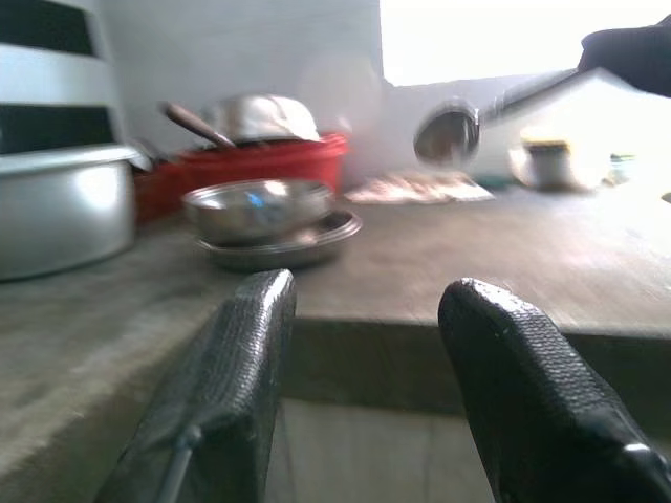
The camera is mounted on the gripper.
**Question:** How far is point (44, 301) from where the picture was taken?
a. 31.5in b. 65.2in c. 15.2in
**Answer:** c.

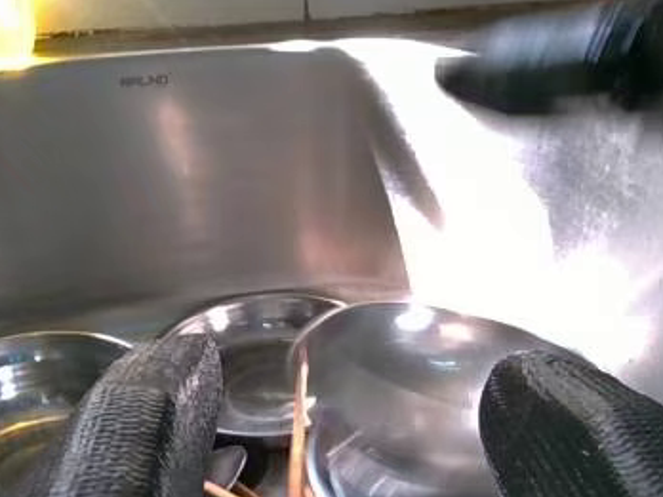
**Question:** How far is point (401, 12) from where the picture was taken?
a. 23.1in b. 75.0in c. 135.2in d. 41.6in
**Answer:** a.

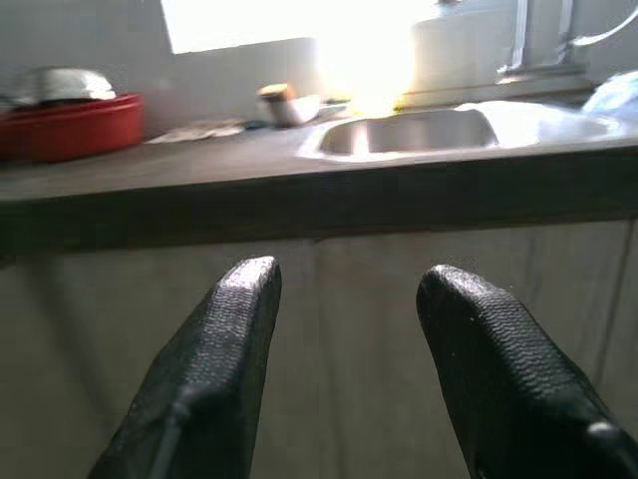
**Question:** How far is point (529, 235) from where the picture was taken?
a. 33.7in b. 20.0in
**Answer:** b.

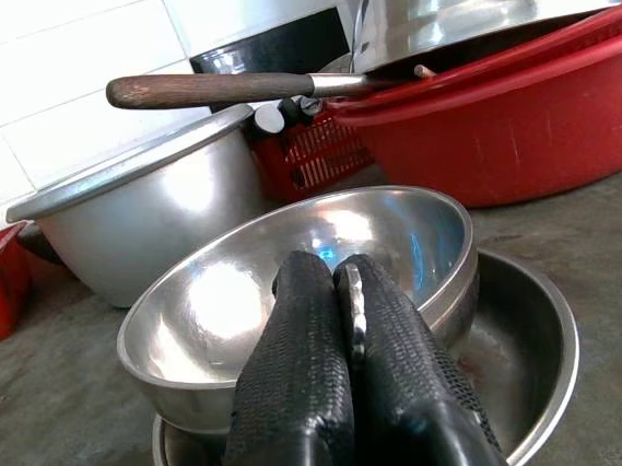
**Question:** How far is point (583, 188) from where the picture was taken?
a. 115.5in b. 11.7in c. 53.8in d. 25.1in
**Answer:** b.

